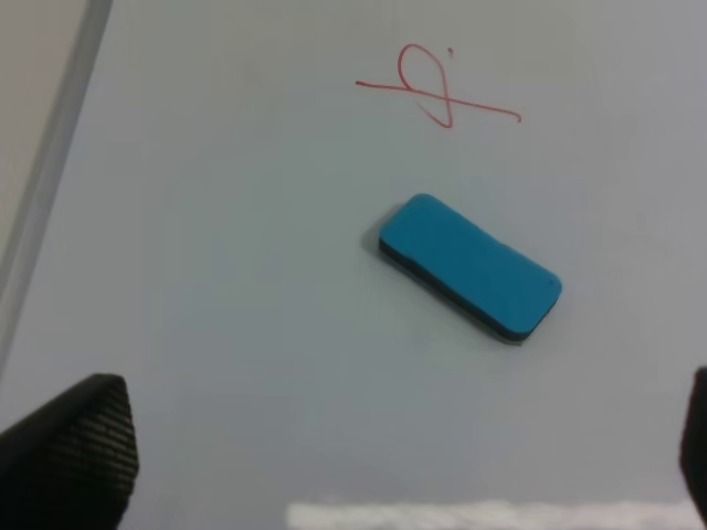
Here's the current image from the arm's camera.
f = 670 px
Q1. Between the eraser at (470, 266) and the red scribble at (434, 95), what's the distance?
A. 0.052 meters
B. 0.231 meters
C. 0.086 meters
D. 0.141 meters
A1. D.

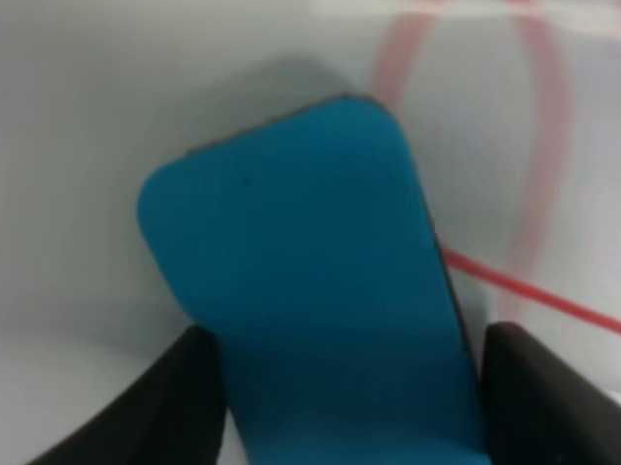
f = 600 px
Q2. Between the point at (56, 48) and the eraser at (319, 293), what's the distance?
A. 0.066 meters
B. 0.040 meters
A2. A.

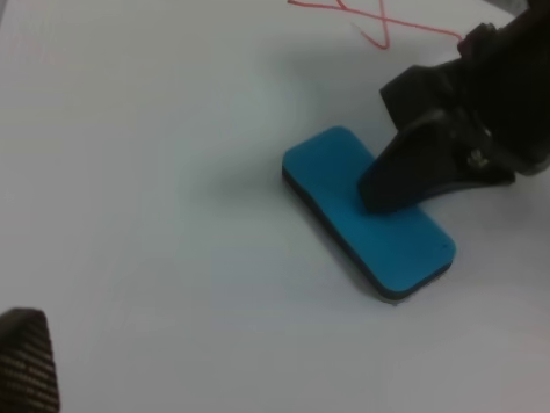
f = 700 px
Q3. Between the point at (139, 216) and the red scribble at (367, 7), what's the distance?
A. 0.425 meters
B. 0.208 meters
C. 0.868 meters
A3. B.

